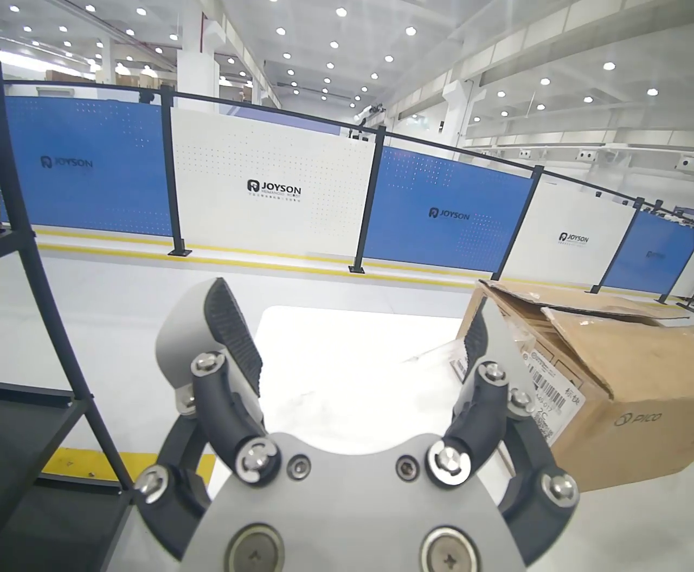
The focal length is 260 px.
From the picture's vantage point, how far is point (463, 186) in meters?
2.209

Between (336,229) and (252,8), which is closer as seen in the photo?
(336,229)

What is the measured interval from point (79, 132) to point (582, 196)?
4115mm

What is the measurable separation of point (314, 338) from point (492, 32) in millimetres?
9232

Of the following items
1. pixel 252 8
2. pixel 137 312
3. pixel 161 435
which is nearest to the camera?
pixel 161 435

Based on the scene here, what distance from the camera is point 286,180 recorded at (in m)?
1.987

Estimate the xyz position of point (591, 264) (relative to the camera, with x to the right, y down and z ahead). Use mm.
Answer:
(2637, -243, 2751)

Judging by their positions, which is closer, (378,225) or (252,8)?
(378,225)

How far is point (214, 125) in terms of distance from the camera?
1.741 meters

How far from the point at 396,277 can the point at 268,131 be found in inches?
60.80

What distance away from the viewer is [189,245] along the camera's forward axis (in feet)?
6.793

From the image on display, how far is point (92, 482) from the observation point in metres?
0.593

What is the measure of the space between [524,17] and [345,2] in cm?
427.9

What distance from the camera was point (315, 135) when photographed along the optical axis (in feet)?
6.194

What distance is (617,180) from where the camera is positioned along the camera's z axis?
20.720 ft

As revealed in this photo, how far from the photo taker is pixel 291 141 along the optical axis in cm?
187.7

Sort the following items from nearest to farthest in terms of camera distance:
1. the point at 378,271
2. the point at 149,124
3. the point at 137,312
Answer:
the point at 137,312 → the point at 149,124 → the point at 378,271

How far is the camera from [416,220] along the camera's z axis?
2.297 metres

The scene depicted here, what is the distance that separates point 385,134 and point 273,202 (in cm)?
101.2

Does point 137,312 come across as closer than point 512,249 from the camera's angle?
Yes

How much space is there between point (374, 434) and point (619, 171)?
9746 mm

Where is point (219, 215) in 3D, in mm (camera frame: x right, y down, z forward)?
(-1060, -563, 2012)

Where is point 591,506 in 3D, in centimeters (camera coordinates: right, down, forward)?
(28.1, 26.1, 27.0)
